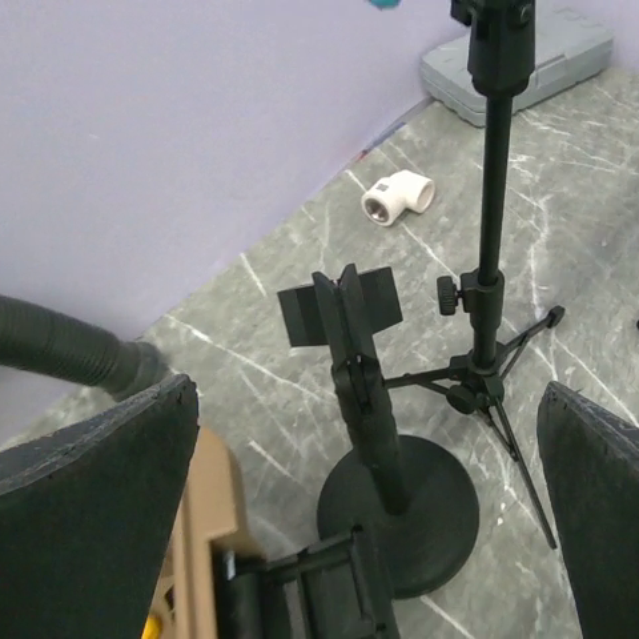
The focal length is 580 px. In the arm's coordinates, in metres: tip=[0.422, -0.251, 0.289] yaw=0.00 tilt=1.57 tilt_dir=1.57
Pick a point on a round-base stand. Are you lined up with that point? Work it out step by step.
Round-base stand: pixel (426, 538)
Where the gripper would land if lowered straight down: (436, 622)
Offset right in the image ≈ -0.004 m
Offset up in the image ≈ 0.046 m
Image right, in the arm's axes = (cos(yaw), sin(yaw)) = (cos(0.00), sin(0.00)) = (1.000, 0.000)
Image up, in the arm's axes = (-sin(yaw), cos(yaw)) = (0.000, 1.000)
Move = offset right · image right + offset up · image up = -0.004 · (1.000, 0.000) + 0.046 · (0.000, 1.000) = (-0.004, 0.046) m
Goal = tip + move = (0.422, -0.251) + (-0.004, 0.046) = (0.418, -0.205) m
Length of the move = √((-0.004)² + 0.046²) = 0.046 m
Lined up (within 0.02 m)? 0.046 ≥ 0.02, so no
